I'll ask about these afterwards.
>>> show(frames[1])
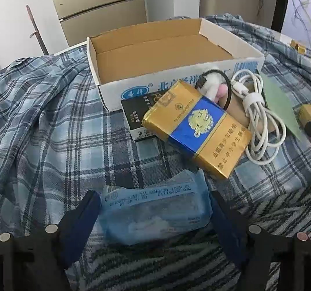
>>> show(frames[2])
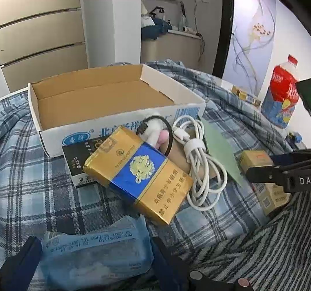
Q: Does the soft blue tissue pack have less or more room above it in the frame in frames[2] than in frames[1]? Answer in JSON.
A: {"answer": "more"}
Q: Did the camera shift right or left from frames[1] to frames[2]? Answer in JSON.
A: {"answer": "right"}
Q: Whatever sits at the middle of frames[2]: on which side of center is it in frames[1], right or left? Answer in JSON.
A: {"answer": "right"}
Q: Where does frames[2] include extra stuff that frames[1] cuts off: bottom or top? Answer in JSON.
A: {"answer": "top"}
